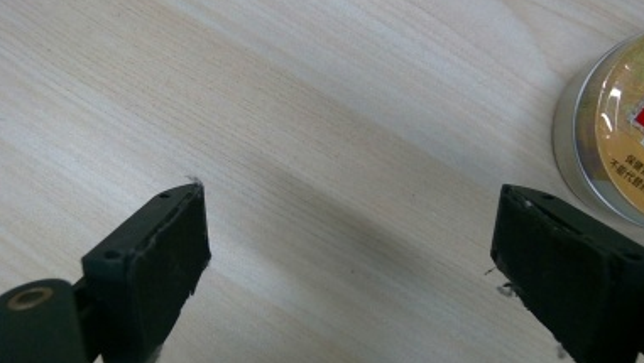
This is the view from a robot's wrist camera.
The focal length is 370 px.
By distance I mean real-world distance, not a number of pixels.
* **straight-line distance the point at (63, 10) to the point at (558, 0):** 19.7 centimetres
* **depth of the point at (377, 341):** 14.1 centimetres
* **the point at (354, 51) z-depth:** 14.4 centimetres
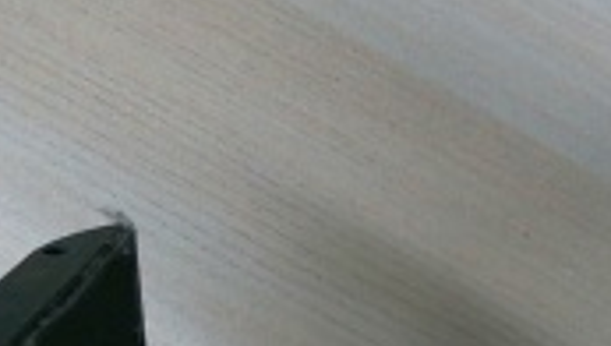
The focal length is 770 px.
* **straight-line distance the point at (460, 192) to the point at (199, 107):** 5.3 centimetres
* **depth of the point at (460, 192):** 14.6 centimetres
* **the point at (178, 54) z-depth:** 15.5 centimetres
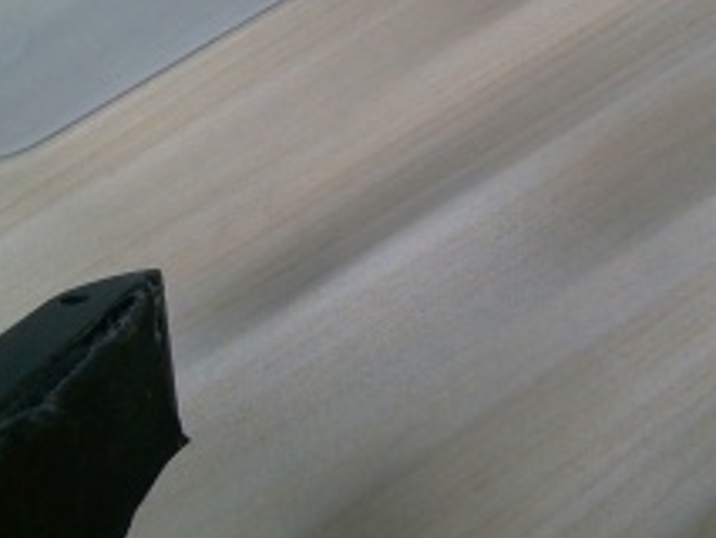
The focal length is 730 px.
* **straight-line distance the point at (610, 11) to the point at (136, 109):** 10.0 centimetres
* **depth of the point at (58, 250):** 15.3 centimetres
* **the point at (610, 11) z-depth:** 14.1 centimetres
